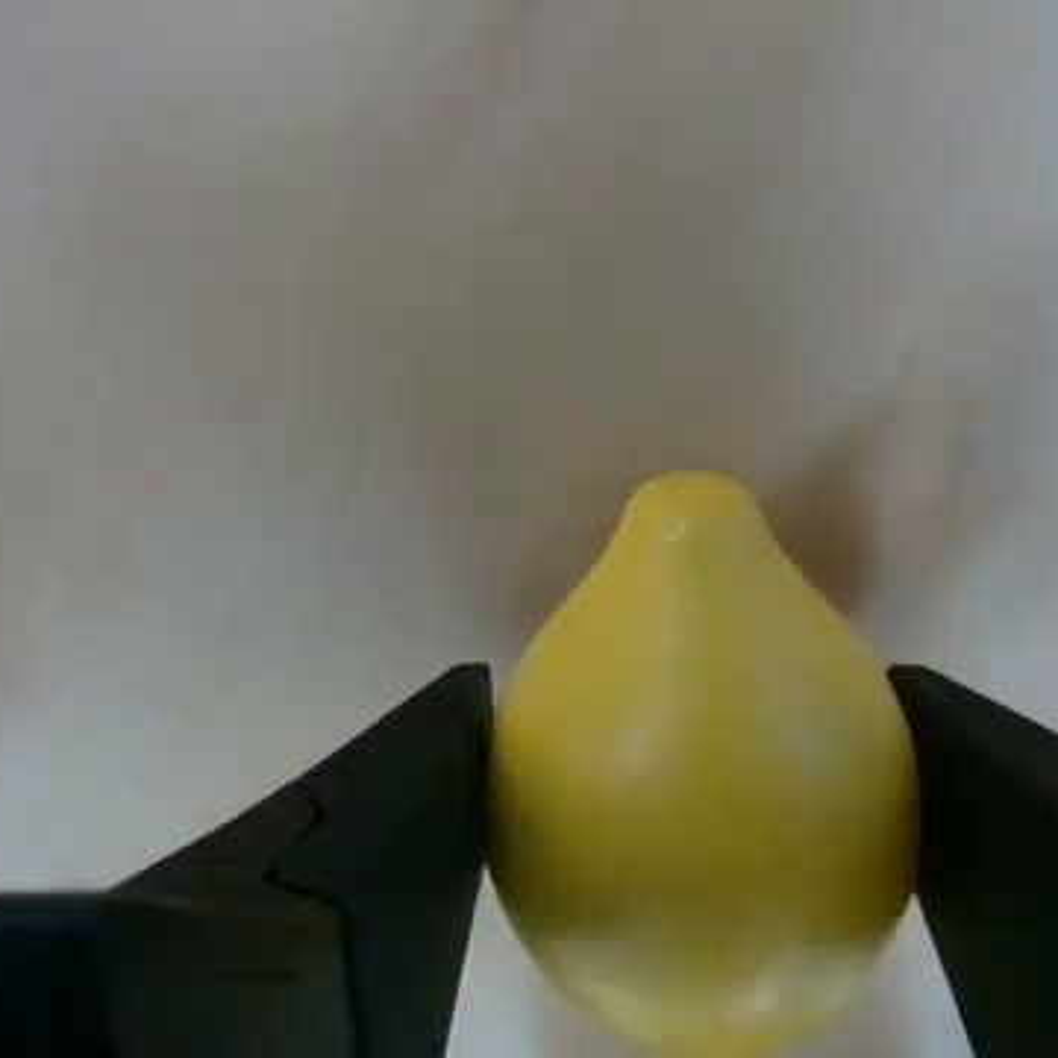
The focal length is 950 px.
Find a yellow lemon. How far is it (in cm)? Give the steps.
Pixel: (700, 777)
Edges: (555, 613), (849, 998)
Span in pixels = √((849 − 555)² + (998 − 613)²) = 484 px
Physical span ≈ 4.2 cm
Distance = focal length × physical span ÷ span in pixels = 950 × 4.2 ÷ 484 = 8.2 cm
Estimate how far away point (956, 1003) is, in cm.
7.4
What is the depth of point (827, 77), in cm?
7.1
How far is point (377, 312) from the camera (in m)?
0.08
